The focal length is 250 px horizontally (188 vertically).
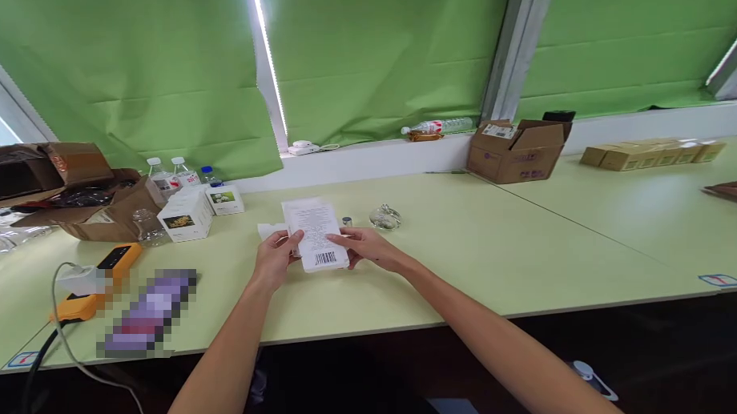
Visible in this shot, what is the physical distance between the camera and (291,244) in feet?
1.360

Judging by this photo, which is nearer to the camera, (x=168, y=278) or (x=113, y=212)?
(x=168, y=278)

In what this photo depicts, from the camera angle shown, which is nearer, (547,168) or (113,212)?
(113,212)

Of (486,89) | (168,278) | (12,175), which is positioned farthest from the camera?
(486,89)

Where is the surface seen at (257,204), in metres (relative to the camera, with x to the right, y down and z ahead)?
(-0.332, -0.007, 0.705)

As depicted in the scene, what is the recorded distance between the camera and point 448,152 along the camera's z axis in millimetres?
854

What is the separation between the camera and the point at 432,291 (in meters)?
0.394

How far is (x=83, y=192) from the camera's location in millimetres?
445

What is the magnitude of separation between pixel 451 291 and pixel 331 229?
0.202 meters

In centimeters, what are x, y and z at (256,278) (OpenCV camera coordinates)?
(-17.1, 14.6, 37.1)

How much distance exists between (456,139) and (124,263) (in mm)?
976

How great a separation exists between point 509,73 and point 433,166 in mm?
395

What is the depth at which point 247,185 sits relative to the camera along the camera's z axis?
802 millimetres

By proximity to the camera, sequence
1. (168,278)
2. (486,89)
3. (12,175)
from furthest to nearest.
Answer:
(486,89)
(12,175)
(168,278)

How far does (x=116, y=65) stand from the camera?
0.444m

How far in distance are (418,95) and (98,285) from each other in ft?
3.207

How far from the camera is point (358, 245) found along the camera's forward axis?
0.416 meters

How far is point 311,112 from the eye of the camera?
2.471 ft

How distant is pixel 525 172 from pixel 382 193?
385 mm

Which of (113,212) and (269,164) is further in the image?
(269,164)

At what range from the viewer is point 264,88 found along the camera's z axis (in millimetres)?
621

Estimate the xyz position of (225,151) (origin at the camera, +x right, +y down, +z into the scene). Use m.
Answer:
(-0.418, -0.214, 0.648)

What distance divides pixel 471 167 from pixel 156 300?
3.033 feet
